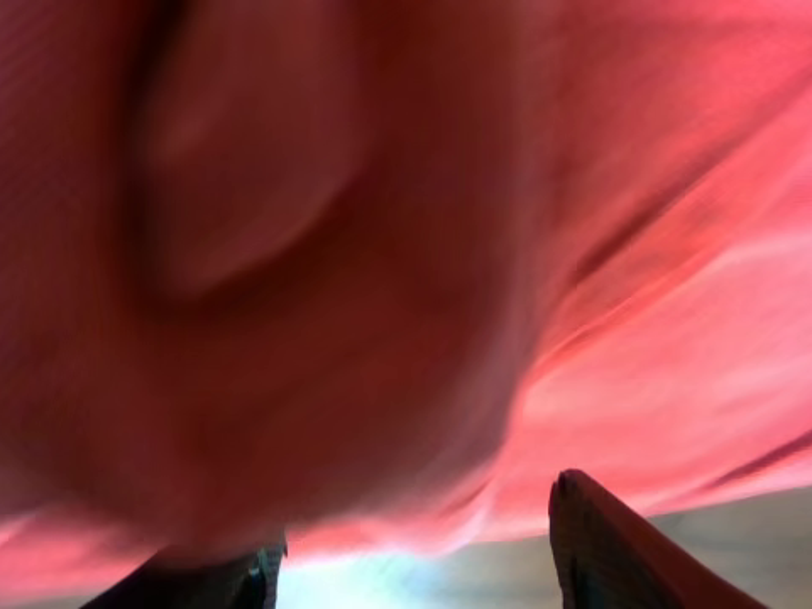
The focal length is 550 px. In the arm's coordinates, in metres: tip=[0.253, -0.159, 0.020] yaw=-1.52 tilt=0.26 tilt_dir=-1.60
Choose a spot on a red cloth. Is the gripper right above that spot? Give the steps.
Red cloth: pixel (423, 220)
Where the gripper would land: (382, 407)
Error right in the picture ≈ 0.010 m
Error up in the picture ≈ 0.041 m
Picture right, in the arm's axes = (cos(yaw), sin(yaw)) = (cos(-1.52), sin(-1.52)) = (0.051, -0.999)
Picture up, in the arm's axes = (-sin(yaw), cos(yaw)) = (0.999, 0.051)
Move = error right * picture right + error up * picture up = 0.010 * (0.051, -0.999) + 0.041 * (0.999, 0.051) = (0.041, -0.008) m
New position = tip + move = (0.253, -0.159) + (0.041, -0.008) = (0.294, -0.167) m
Distance to move = sqrt(0.041^2 + (-0.008)^2) = 0.042 m
Lined up (within 0.02 m)? 0.042 >= 0.02, so no
